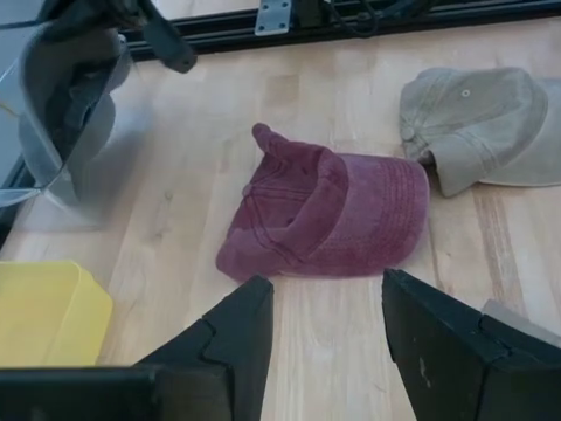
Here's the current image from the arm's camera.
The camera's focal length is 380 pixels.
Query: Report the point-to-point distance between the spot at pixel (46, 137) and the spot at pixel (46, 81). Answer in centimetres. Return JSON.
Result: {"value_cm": 5.7}
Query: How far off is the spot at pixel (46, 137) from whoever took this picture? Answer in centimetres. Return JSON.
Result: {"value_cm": 36.2}
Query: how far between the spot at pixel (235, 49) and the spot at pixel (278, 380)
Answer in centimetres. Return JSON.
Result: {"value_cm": 47.4}
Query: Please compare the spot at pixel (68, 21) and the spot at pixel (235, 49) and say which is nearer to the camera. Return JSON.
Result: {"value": "spot at pixel (68, 21)"}
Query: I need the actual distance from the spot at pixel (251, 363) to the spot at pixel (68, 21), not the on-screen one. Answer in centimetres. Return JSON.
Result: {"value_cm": 35.0}
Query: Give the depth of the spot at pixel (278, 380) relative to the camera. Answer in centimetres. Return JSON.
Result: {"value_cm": 31.9}
